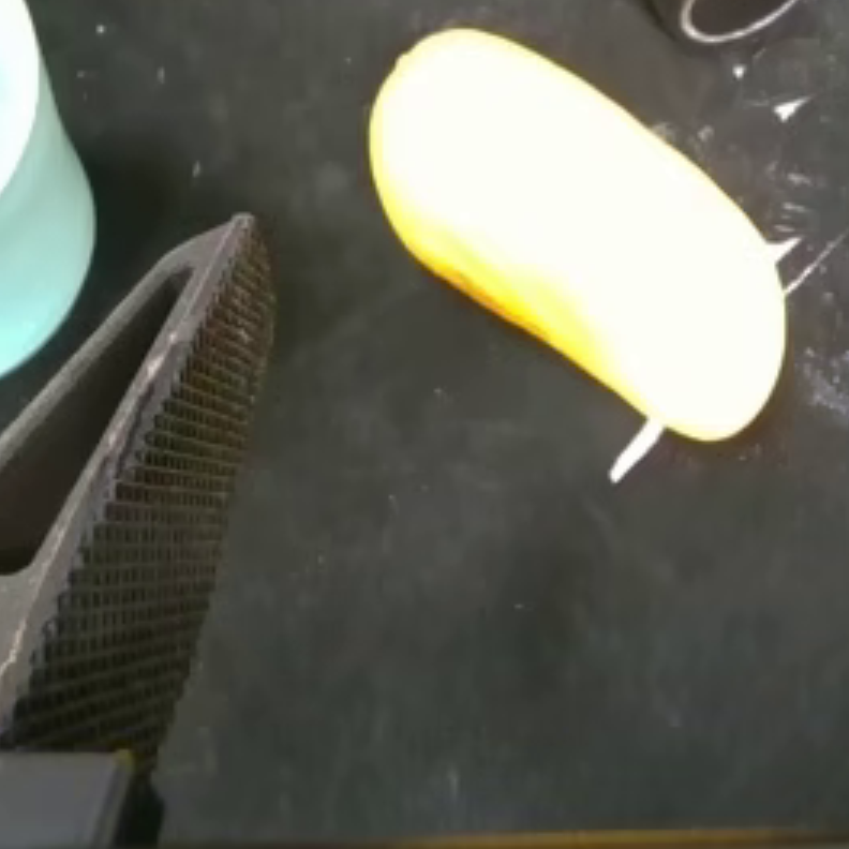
Before I pick it up, is the yellow mango wider than 8 centimetres? Return a boolean. False
From the image, estimate how long the yellow mango really is. Tell me briefly. Around 11.6 centimetres, longest side.
